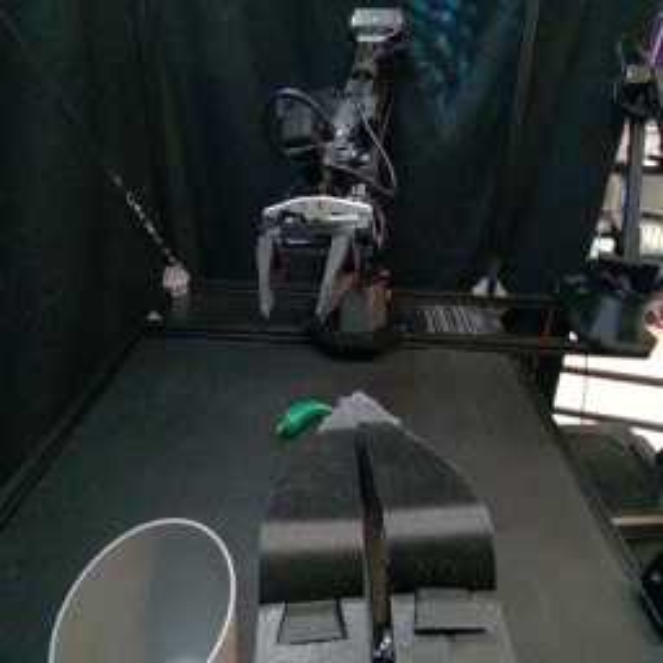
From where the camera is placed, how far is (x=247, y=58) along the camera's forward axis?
2.953ft

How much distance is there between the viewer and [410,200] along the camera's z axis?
0.96m

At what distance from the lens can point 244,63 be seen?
90.3 cm

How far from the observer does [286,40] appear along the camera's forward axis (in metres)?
0.89

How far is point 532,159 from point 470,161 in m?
0.14

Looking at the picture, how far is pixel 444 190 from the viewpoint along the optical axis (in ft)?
3.10

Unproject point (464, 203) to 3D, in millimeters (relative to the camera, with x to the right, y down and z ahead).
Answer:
(314, -226, 951)

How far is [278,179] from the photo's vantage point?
976 millimetres

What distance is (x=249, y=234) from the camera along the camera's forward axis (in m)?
1.02

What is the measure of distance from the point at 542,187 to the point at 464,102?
23.8 centimetres

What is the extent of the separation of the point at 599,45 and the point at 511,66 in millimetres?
177

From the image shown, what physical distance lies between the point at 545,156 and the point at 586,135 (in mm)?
84

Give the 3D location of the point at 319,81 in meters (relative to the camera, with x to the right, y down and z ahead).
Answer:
(-0.026, -0.416, 0.897)

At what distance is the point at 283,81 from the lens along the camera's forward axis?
91.0cm
